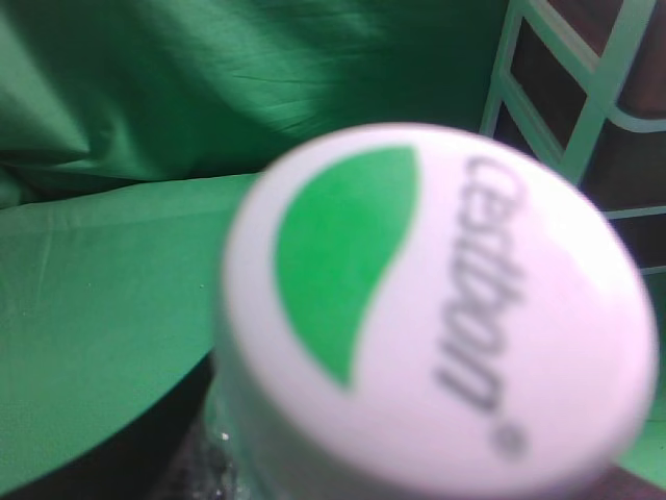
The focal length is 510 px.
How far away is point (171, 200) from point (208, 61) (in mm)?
175

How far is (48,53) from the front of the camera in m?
0.50

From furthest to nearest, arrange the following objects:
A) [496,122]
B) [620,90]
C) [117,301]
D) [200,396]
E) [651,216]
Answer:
[496,122] → [117,301] → [651,216] → [620,90] → [200,396]

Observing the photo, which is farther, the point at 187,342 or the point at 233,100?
the point at 233,100

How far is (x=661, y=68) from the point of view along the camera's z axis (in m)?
0.34

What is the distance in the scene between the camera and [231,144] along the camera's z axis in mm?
610

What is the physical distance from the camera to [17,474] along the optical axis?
0.41 meters

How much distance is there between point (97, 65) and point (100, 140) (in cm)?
9.0

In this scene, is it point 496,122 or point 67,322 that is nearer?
point 67,322

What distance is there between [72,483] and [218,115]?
0.55 m

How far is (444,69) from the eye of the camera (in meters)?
0.58

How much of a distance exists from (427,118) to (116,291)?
1.335ft

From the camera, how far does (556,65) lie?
0.45 m

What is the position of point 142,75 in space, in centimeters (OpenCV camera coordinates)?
(-19.6, -16.2, 53.0)

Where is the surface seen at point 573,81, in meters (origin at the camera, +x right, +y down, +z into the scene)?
(0.198, -0.124, 0.424)

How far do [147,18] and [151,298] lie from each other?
0.27 metres

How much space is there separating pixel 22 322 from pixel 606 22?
0.58 m

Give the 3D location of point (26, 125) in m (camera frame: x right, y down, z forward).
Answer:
(-0.319, -0.112, 0.538)

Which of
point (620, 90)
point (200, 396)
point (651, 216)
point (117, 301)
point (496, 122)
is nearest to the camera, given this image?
point (200, 396)

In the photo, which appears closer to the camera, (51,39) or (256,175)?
(51,39)

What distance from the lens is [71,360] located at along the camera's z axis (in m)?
0.48

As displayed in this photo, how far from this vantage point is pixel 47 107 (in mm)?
533

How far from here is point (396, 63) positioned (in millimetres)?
571
